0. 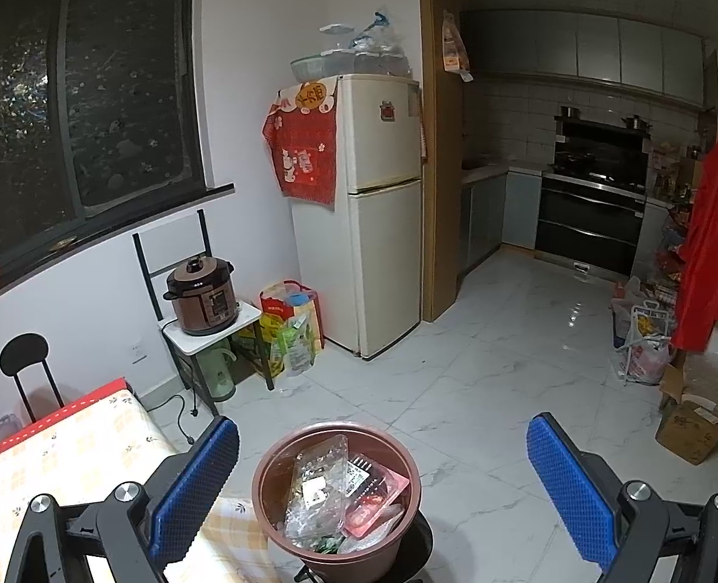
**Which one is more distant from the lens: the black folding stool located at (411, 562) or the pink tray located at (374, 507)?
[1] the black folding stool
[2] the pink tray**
1

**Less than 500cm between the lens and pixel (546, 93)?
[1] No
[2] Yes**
2

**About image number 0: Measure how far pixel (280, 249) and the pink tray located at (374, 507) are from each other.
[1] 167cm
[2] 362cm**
1

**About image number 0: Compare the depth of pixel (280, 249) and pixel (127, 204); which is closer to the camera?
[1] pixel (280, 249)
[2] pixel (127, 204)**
2

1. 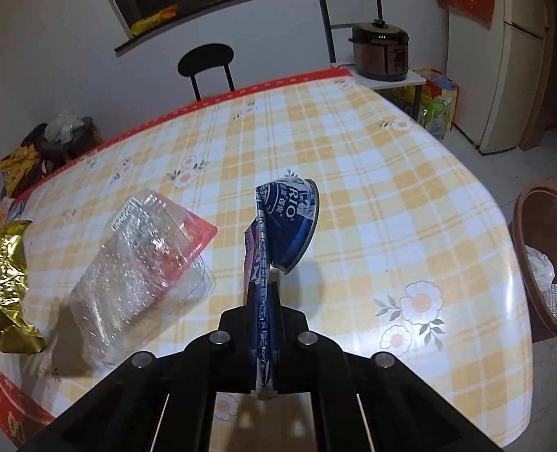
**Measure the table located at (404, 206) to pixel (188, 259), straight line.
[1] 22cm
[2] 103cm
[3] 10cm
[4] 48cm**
1

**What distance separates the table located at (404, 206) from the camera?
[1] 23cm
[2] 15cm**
1

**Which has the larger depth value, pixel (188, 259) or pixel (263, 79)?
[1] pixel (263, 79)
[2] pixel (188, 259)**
1

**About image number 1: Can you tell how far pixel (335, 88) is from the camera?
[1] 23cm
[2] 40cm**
2

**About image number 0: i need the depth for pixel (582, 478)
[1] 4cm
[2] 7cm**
2

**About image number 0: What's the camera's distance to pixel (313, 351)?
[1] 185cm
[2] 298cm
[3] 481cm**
1

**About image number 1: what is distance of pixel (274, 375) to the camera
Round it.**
7cm

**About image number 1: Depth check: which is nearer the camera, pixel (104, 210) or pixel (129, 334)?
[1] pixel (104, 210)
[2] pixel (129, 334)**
2

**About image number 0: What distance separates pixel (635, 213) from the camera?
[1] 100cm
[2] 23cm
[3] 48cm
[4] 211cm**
4

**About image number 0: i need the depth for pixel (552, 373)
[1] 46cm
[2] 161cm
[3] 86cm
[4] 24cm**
2

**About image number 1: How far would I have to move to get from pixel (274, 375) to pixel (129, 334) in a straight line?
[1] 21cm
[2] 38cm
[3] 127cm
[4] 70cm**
1

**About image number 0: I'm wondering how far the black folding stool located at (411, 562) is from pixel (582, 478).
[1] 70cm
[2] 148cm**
1

